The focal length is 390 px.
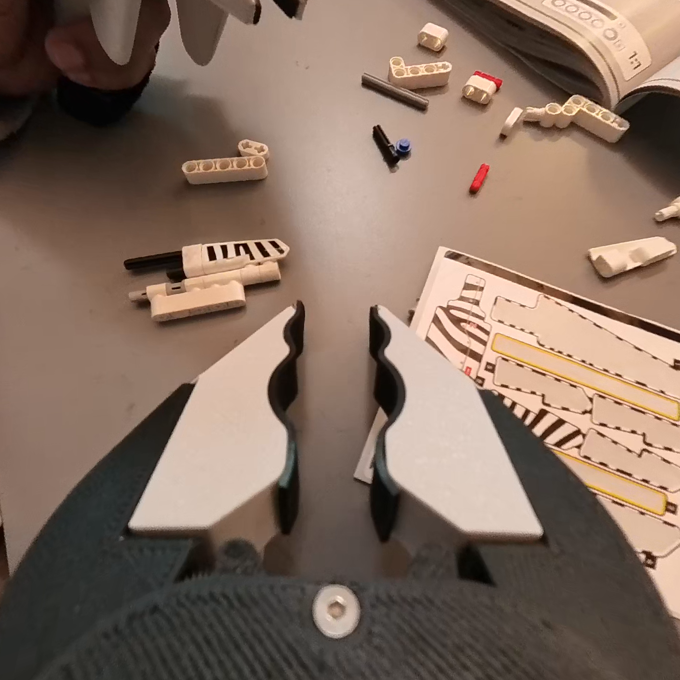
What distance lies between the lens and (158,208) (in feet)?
0.614

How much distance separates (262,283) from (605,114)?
0.189m

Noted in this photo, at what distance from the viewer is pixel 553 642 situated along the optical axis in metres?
0.047

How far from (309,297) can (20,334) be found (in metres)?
0.124

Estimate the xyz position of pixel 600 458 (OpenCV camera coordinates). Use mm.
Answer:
(98, 45, 146)

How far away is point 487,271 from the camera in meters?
0.170

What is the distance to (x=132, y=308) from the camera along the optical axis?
0.170m

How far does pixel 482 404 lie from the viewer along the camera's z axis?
0.290ft

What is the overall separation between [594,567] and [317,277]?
0.140m

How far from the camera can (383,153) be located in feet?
0.646

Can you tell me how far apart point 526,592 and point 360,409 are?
10.1cm

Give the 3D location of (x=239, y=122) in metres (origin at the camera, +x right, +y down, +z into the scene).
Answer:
(-0.053, -0.114, 0.205)

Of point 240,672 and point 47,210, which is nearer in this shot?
point 240,672

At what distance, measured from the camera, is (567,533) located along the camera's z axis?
63 mm

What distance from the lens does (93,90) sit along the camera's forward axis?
7.20 inches

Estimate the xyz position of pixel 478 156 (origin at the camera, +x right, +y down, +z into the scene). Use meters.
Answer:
(0.069, -0.092, 0.196)

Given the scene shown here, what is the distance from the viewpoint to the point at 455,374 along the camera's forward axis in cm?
9.8

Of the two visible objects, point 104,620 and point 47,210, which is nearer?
point 104,620

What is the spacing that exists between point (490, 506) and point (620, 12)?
0.851 feet

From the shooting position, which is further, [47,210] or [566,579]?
[47,210]

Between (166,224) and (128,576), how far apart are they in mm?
164
